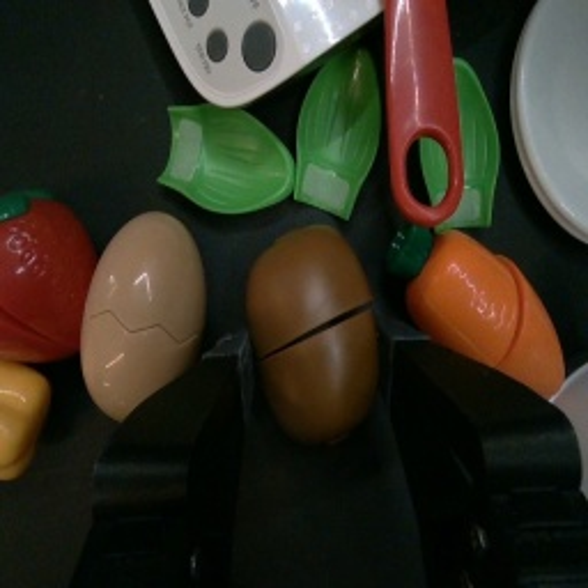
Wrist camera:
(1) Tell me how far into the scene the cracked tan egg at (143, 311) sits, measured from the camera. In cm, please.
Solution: approx. 12.3 centimetres
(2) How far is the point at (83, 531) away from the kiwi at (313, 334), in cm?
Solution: approx. 12.2 centimetres
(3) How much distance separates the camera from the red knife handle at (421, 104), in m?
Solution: approx. 0.124 metres
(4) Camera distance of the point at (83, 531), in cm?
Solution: approx. 15.3 centimetres
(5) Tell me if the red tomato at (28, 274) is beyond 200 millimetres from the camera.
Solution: no
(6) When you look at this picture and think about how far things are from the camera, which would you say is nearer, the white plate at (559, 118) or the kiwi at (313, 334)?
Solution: the kiwi
